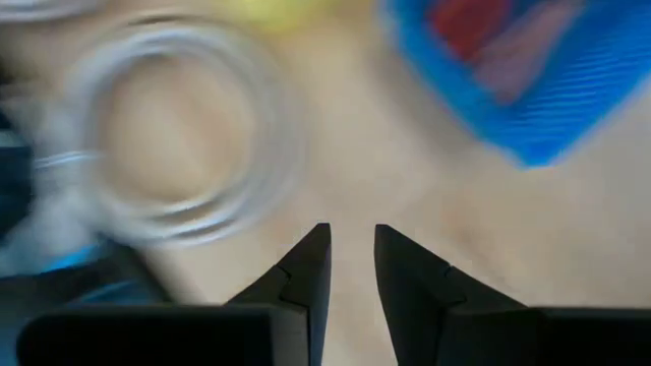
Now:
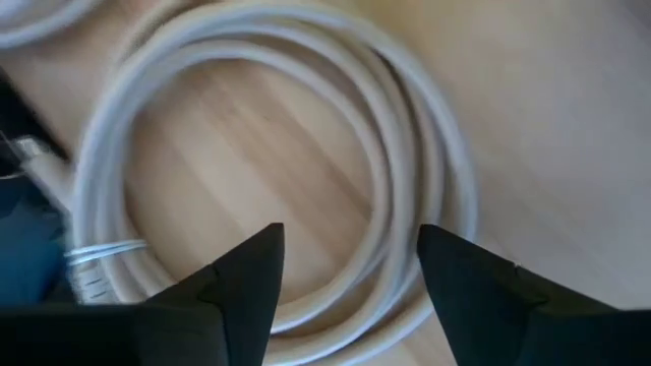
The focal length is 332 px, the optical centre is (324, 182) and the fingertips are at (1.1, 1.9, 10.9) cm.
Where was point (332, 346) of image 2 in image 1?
[207, 223]
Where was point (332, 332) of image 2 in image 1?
[208, 216]
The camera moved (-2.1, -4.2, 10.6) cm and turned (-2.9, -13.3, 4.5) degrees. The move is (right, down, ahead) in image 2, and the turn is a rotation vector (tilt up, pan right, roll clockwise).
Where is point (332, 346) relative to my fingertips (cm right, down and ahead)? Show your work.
In image 1: (207, 223)
Lens distortion: small
Without the rotation = (207, 223) rotated by (2.9, 13.3, -4.5) degrees = (291, 210)
Shift in y = 210 - 346 = -136 px
Pixels from centre = 210 - 182 = 28 px
Depth = (focal length * move down - pixels from centre * move ahead) / shift = (332 * (-4.2) - 28 * 10.6) / (-136) = (-1394.4 - 296.8) / (-136) = -1691.2 / (-136) = 12.4 cm
Right of the camera = (x - centre x) * depth / focal length = (332 - 324) * 12.4 / 332 = 0.3 cm
Down from the camera = (y - centre y) * depth / focal length = (346 - 182) * 12.4 / 332 = 6.1 cm
From the fingertips = (right, down, depth) - fingertips = (0.3, 6.1, 12.4) - (1.1, 1.9, 10.9) = (-0.8, 4.2, 1.5) cm
Between the fingers? no
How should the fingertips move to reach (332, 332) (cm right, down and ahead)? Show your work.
In image 1: (208, 216)
Lens distortion: small
Without the rotation = (208, 216) rotated by (2.9, 13.3, -4.5) degrees = (292, 203)
Shift in y = 203 - 332 = -129 px
Pixels from centre = 203 - 182 = 21 px
Depth = (focal length * move down - pixels from centre * move ahead) / shift = (332 * (-4.2) - 21 * 10.6) / (-129) = (-1394.4 - 222.6) / (-129) = -1617 / (-129) = 12.5 cm
Right of the camera = (x - centre x) * depth / focal length = (332 - 324) * 12.5 / 332 = 0.3 cm
Down from the camera = (y - centre y) * depth / focal length = (332 - 182) * 12.5 / 332 = 5.6 cm
From the fingertips = (right, down, depth) - fingertips = (0.3, 5.6, 12.5) - (1.1, 1.9, 10.9) = (-0.8, 3.7, 1.6) cm
Between the fingers? no
